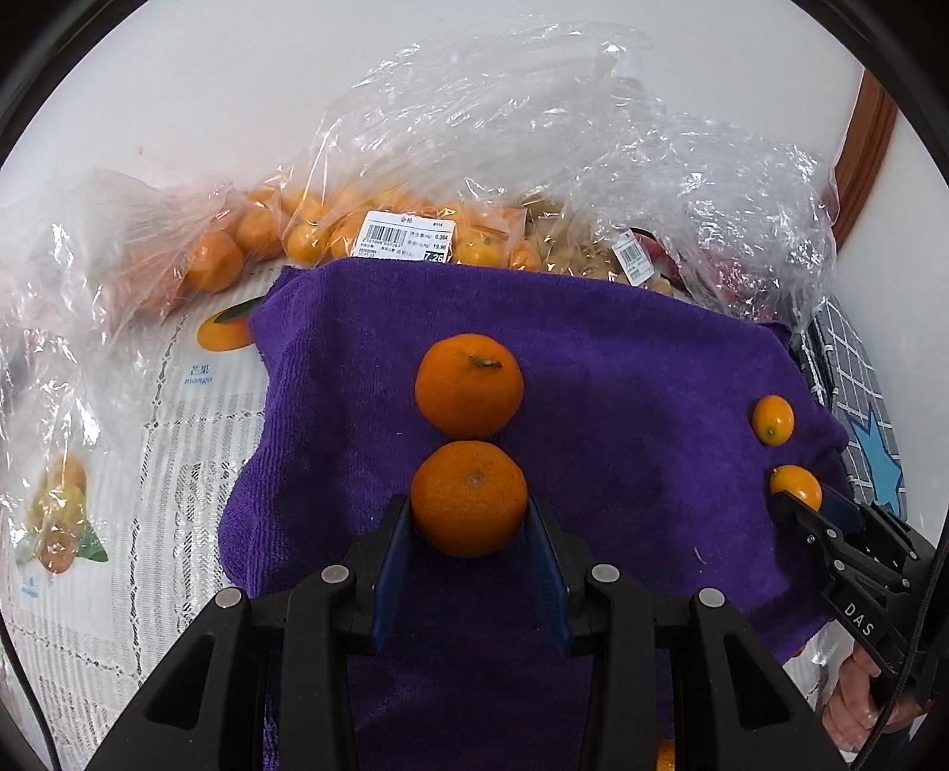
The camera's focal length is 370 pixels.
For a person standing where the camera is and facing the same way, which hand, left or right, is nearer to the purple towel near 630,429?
Right.
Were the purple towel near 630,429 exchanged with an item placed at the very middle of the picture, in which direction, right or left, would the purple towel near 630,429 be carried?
Left.
